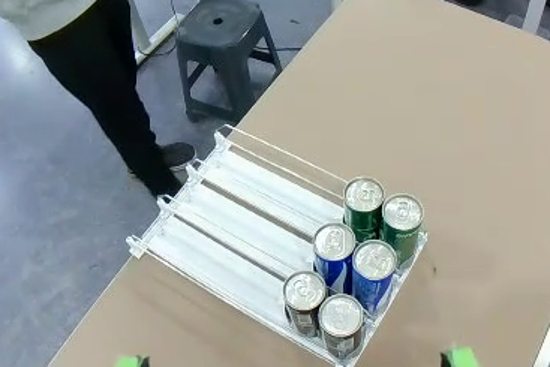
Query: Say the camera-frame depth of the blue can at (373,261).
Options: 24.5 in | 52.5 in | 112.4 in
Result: 24.5 in
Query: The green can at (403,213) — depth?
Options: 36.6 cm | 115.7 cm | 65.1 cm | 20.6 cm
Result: 65.1 cm
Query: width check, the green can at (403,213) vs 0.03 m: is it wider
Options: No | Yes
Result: Yes
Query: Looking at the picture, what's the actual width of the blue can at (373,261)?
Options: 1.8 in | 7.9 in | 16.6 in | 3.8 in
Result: 1.8 in
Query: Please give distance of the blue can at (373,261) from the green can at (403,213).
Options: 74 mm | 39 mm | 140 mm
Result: 74 mm
